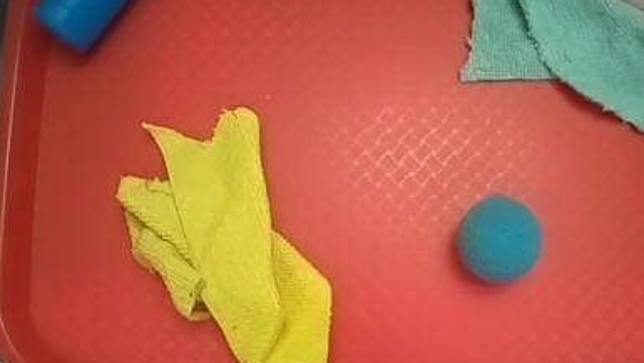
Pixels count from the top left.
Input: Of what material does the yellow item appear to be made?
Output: It appears to be made of a soft, textured fabric similar to towelling.
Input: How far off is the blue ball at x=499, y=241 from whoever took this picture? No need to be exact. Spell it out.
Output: Twenty-five centimetres
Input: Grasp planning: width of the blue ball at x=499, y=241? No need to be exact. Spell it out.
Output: Four centimetres
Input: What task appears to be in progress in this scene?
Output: Possibly picking up or sorting objects
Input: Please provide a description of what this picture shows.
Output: The picture shows a red tray holding a crumpled yellow cloth, a blue ball, part of a teal cloth at the upper right and part of a blue object at the upper left.
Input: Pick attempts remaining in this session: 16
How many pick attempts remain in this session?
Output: 16 pick attempts
